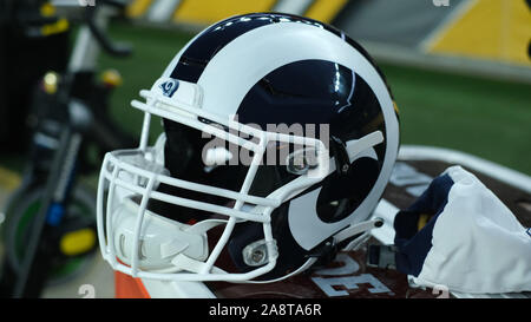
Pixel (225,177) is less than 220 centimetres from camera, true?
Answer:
yes
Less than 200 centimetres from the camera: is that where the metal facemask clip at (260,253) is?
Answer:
yes
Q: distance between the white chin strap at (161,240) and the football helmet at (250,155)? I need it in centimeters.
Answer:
12.7 centimetres
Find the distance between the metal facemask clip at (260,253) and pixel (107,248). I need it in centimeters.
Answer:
15.4 centimetres
